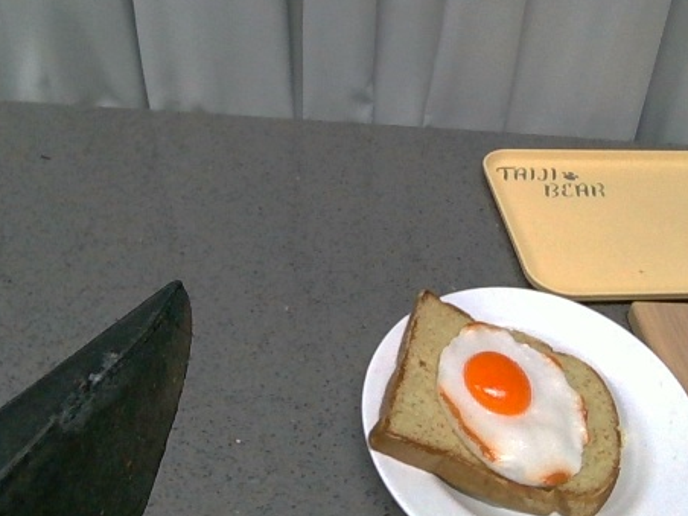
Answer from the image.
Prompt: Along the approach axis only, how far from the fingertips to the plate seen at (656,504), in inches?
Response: Around 4.7 inches.

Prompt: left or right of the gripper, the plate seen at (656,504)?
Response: Right.

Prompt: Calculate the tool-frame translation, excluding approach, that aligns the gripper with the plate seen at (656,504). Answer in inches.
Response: Right 5.4 inches, down 9.6 inches.

